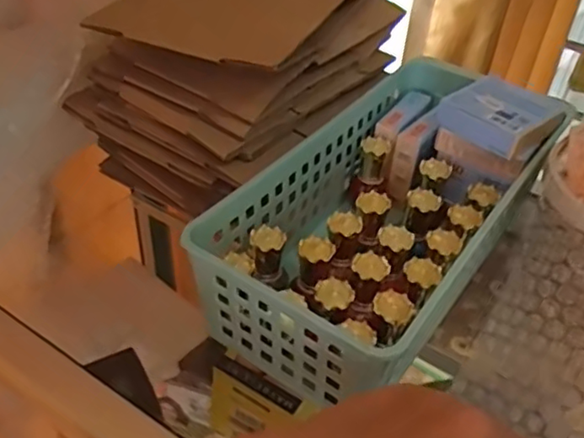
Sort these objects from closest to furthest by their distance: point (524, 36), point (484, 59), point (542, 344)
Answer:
point (542, 344), point (484, 59), point (524, 36)

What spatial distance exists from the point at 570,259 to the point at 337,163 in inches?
7.01

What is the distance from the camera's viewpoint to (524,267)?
14.34 inches

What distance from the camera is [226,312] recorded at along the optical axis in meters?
0.355

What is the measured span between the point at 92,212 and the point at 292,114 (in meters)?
0.442

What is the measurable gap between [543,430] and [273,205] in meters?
0.203

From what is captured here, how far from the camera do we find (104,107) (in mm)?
468

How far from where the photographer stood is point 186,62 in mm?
451

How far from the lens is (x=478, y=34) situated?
3.370 ft

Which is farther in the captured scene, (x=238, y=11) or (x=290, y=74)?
(x=238, y=11)

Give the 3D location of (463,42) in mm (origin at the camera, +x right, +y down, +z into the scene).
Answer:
(290, -298, 1039)

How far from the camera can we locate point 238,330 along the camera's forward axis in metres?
0.362

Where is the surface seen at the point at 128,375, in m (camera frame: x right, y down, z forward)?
(-0.130, 0.124, 0.480)

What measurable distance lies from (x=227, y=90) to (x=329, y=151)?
0.084 meters

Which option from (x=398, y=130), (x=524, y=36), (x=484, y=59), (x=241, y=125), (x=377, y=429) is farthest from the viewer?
(x=524, y=36)

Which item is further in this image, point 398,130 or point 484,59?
point 484,59

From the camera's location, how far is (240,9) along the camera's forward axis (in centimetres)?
49.2

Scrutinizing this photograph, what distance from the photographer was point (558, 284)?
0.343m

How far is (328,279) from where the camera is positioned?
0.351 m

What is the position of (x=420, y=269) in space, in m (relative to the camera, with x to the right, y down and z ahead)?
(0.076, 0.030, 0.363)

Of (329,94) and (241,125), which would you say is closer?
(241,125)

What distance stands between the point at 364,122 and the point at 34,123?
252 millimetres

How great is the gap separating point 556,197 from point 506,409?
0.125 metres
